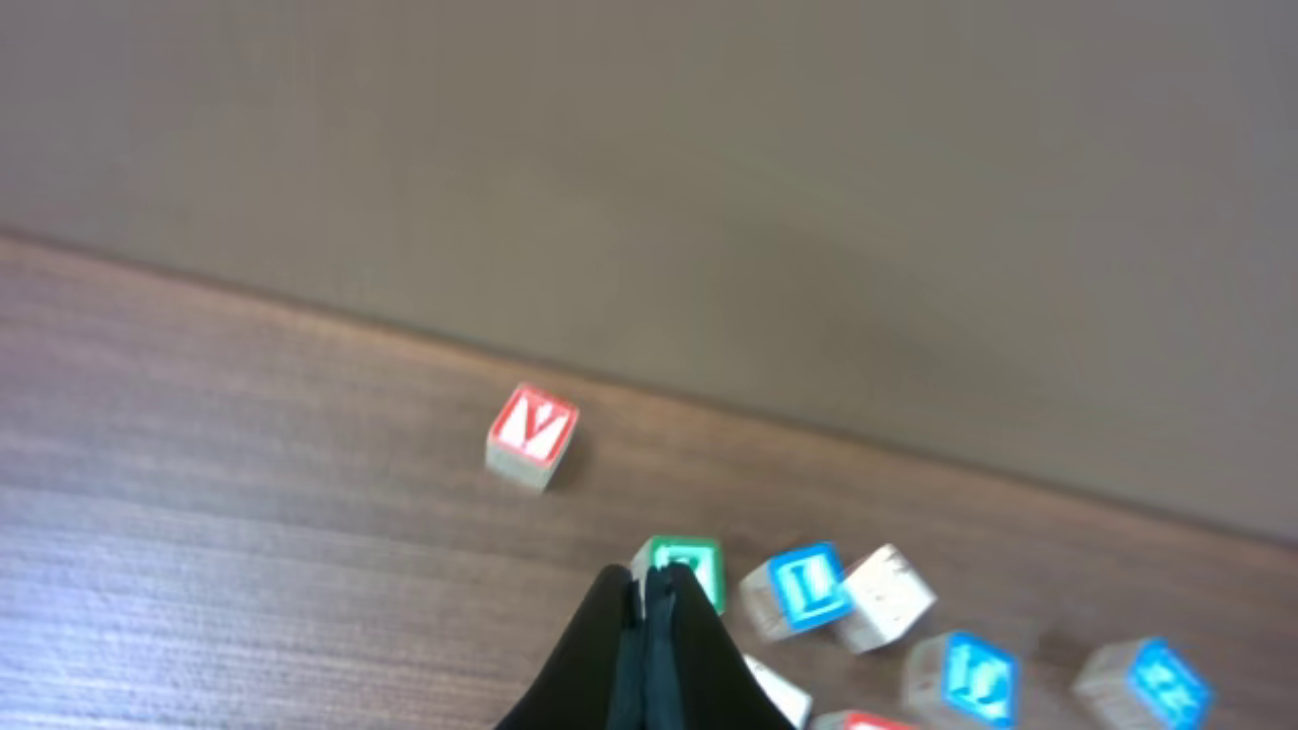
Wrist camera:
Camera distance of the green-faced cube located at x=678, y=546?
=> 0.272 meters.
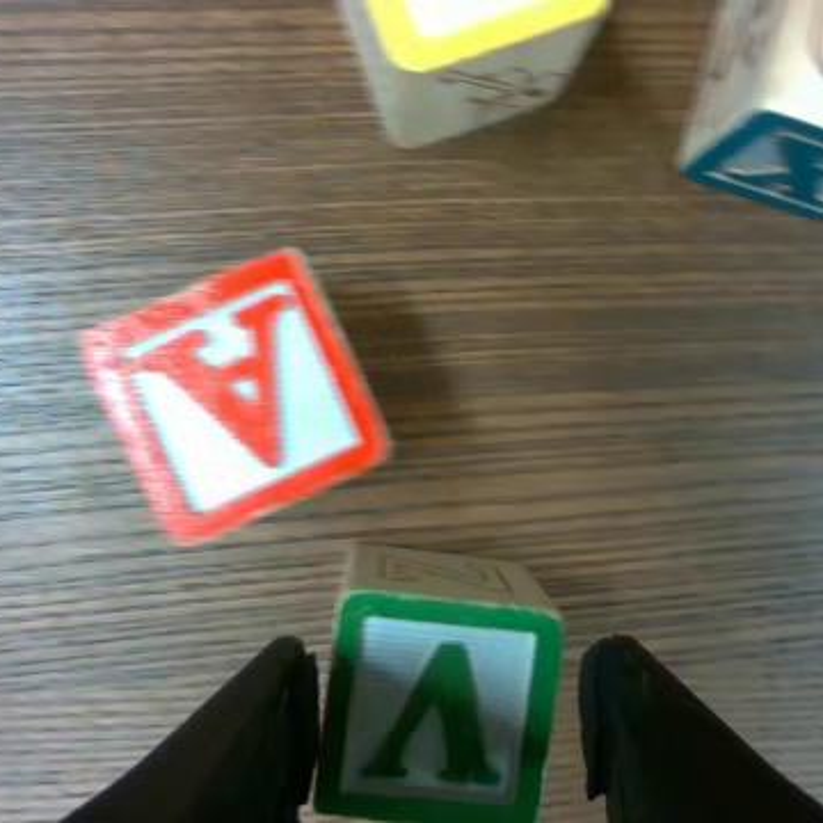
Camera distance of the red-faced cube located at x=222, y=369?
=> 0.093 meters.
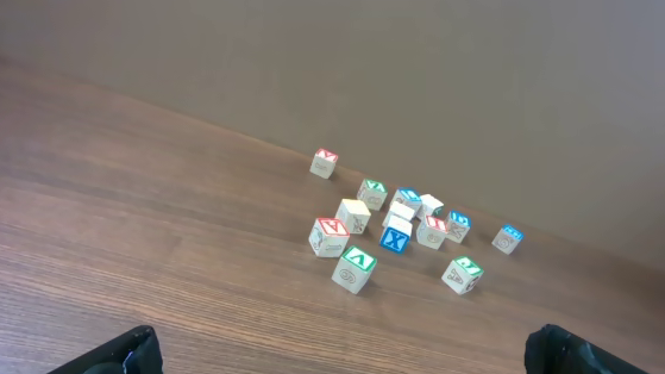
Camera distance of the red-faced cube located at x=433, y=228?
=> 0.500 meters.
